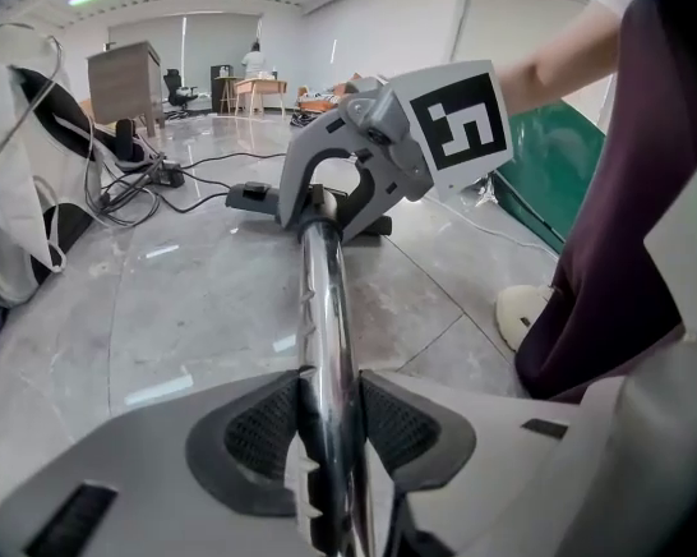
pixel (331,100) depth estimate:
221.4 cm
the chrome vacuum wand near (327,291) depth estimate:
11.5 cm
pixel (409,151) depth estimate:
12.5 cm
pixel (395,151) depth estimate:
12.6 cm
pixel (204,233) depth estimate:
24.3 cm
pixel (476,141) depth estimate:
10.1 cm
